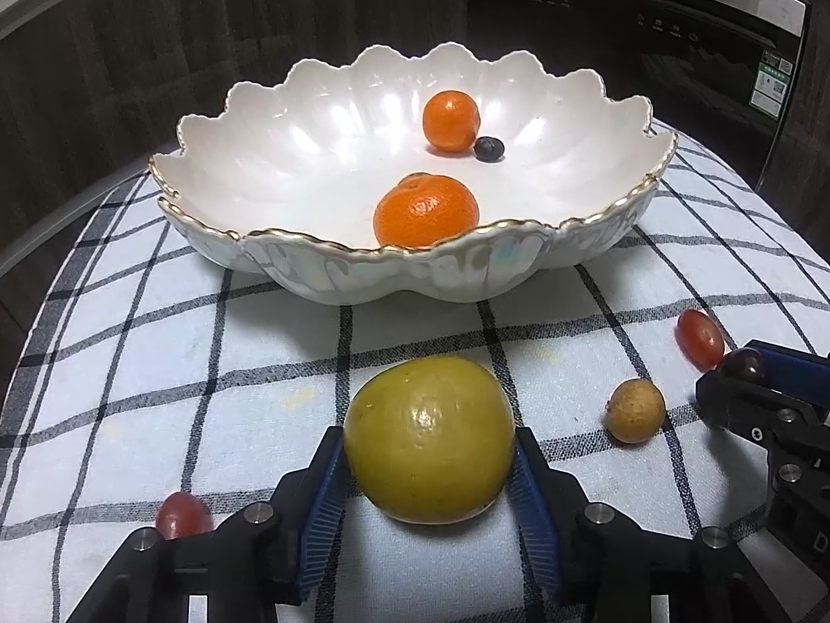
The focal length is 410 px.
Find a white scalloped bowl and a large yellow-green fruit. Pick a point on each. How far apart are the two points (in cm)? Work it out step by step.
White scalloped bowl: pixel (276, 186), depth: about 24.1 cm
Large yellow-green fruit: pixel (430, 427), depth: about 9.3 cm
Difference across the image: about 15.5 cm
Depth difference = 24.1 - 9.3 = 14.8 cm
Total distance = sqrt(difference across the image^2 + depth difference^2) = sqrt(15.5^2 + 14.8^2) = 21.4 cm
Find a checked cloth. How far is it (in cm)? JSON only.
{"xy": [166, 371], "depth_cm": 15.9}
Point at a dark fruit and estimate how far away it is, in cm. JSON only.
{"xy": [185, 514], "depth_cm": 10.8}
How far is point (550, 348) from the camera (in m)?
0.165
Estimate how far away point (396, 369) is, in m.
0.106
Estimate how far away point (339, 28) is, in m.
0.541
